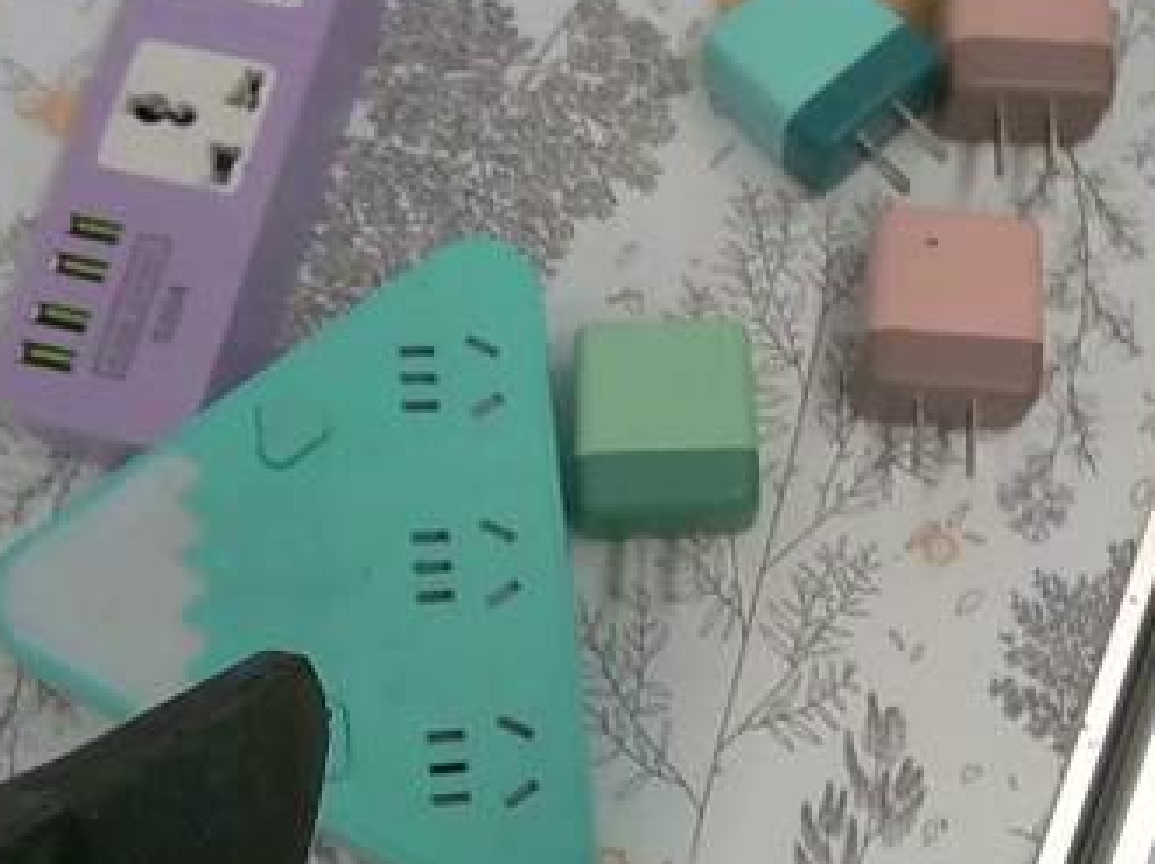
Prompt: If the box drawn around the green plug is expanded until it covers the teal triangular socket too, which vertical edge of the box stays where it was, the right or left one?
[a] right [b] left
Response: a

Prompt: Seen from the camera, does reaching the green plug from its left put the hand between the teal triangular socket and the green plug?
[a] no [b] yes
Response: b

Prompt: Reading the picture as a north-up map, is the green plug further north than the teal triangular socket?
[a] yes [b] no
Response: a

